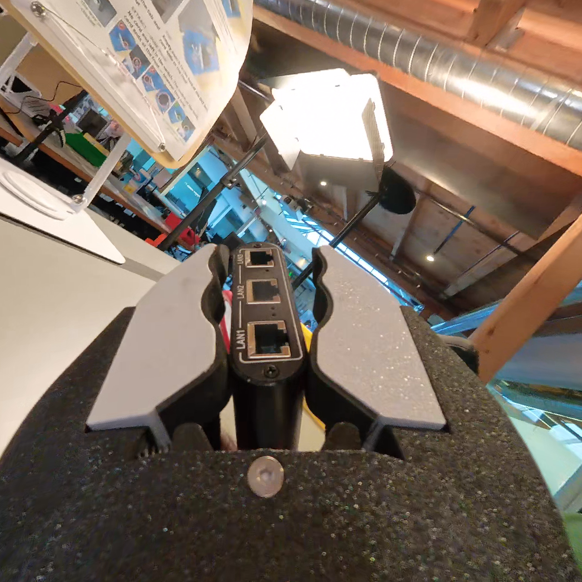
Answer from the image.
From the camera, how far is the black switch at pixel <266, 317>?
10.0 cm

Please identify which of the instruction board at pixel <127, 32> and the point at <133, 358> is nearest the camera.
the point at <133, 358>

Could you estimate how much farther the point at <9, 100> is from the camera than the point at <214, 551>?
131.0 cm

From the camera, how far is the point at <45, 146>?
123.0 cm

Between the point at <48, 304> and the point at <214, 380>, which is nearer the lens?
the point at <214, 380>

